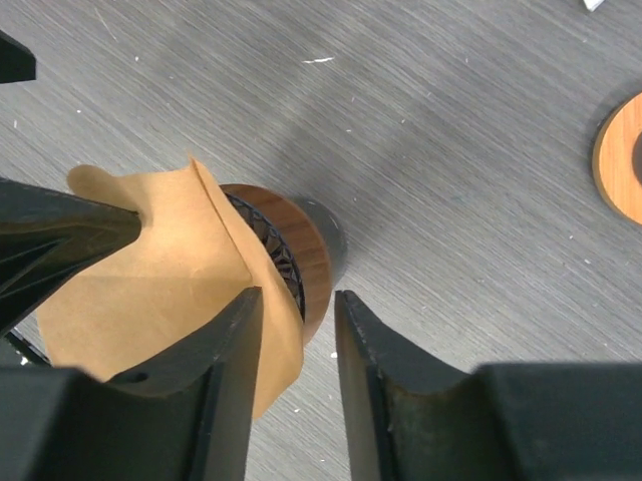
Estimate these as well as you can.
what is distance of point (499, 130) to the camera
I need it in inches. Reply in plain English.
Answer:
13.0 inches or so.
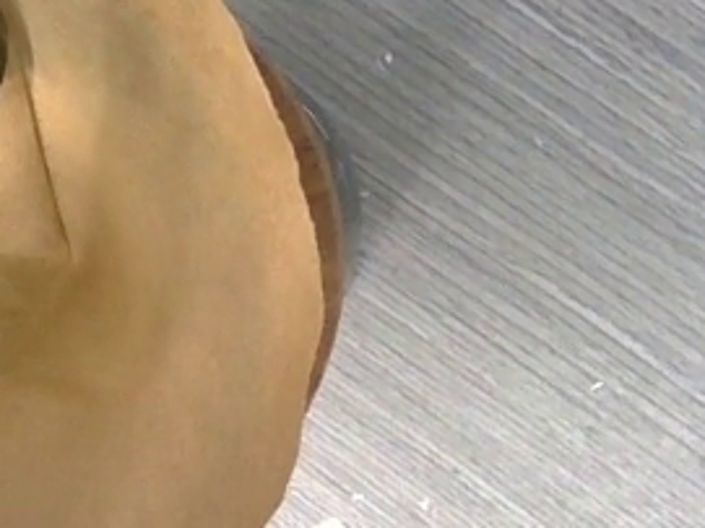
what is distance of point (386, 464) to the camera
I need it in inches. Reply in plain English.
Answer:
12.7 inches or so.
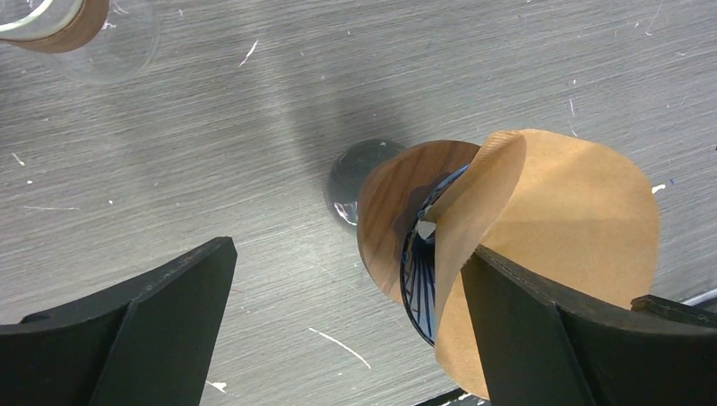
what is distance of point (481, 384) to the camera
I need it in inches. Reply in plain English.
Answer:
5.9 inches or so.
